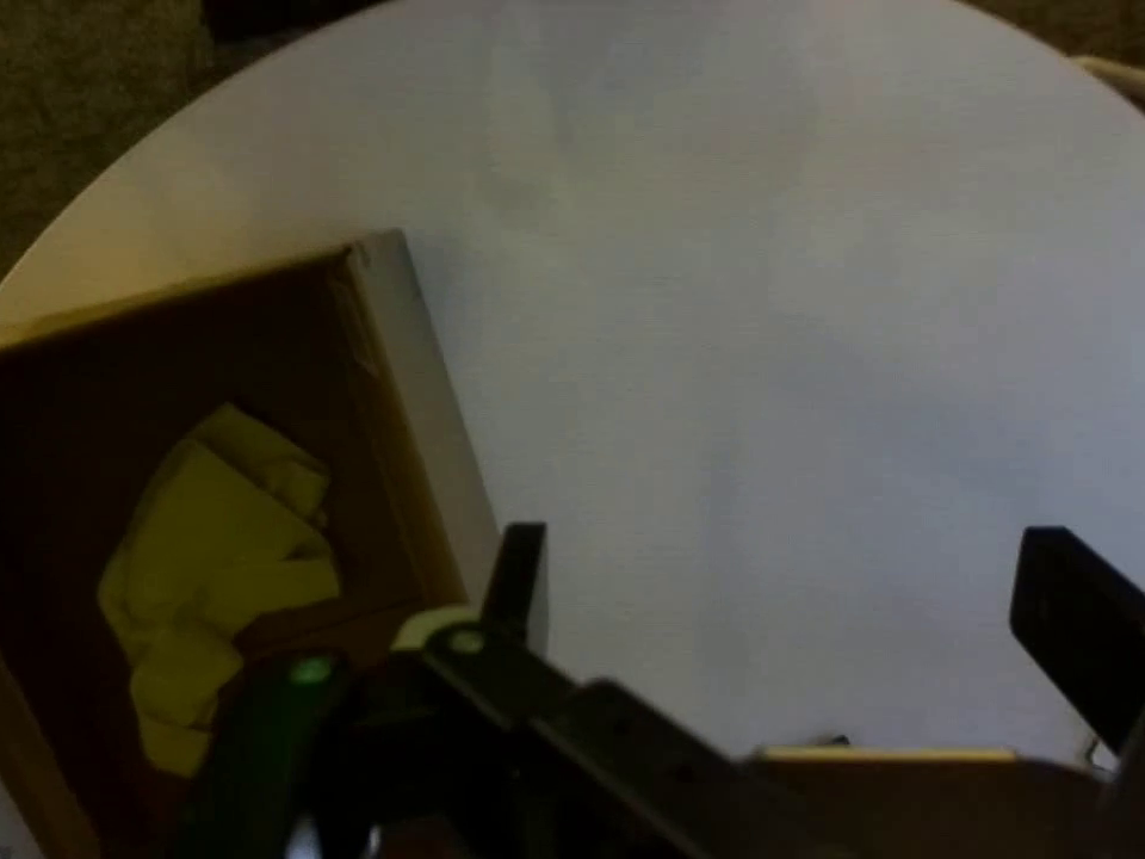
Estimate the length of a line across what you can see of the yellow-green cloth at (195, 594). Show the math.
Physical size ≈ 22.9 cm
Edges: (131, 675), (308, 454)
Apparent size = √((308 - 131)² + (675 - 454)²) = 283 px
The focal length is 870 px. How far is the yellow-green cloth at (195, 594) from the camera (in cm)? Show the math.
Distance = focal length × physical size / apparent size = 870 × 22.9 / 283 = 70.4 cm
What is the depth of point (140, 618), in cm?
69.0
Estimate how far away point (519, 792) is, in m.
0.10
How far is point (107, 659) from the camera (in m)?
0.71
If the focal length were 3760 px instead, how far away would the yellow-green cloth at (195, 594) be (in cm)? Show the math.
Distance = focal length × physical size / apparent size = 3760 × 22.9 / 283 = 304.3 cm
